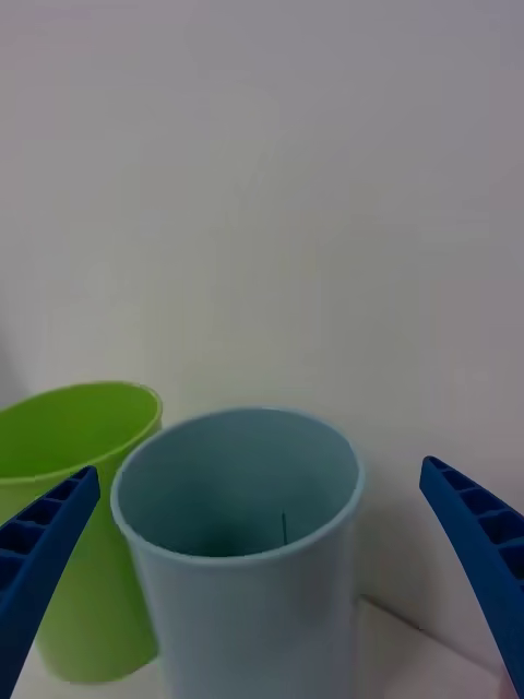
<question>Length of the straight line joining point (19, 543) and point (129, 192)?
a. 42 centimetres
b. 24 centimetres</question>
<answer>a. 42 centimetres</answer>
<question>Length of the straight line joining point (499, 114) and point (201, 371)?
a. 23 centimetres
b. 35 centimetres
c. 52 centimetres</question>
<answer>b. 35 centimetres</answer>
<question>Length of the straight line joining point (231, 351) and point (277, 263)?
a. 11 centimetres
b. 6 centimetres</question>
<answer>a. 11 centimetres</answer>
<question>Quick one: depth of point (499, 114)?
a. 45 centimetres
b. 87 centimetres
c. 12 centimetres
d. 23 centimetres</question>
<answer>d. 23 centimetres</answer>
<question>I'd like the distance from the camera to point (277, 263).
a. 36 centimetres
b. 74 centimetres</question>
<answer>a. 36 centimetres</answer>
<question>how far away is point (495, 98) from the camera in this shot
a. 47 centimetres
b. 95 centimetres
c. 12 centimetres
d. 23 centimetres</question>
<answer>d. 23 centimetres</answer>
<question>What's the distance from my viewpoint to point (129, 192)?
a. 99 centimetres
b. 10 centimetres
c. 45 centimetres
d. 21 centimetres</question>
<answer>c. 45 centimetres</answer>
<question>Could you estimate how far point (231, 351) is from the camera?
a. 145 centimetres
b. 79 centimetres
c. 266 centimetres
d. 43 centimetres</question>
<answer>d. 43 centimetres</answer>
